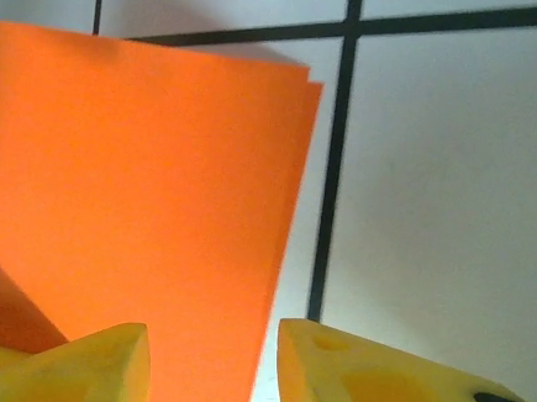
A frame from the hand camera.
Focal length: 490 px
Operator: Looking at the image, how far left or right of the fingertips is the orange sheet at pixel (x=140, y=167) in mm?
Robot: Left 18 millimetres.
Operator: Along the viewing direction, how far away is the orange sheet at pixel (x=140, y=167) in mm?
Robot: Approximately 127 millimetres.
